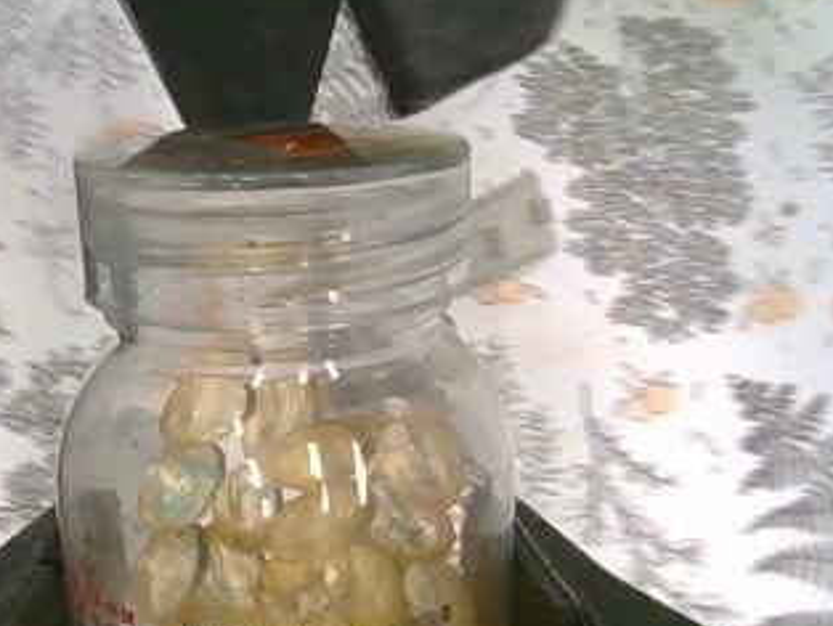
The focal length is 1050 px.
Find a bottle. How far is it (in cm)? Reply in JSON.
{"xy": [287, 454], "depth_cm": 9.6}
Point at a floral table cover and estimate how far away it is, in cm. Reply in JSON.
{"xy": [829, 362], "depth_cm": 35.3}
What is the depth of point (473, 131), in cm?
37.3
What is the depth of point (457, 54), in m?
0.071
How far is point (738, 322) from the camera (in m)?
0.355
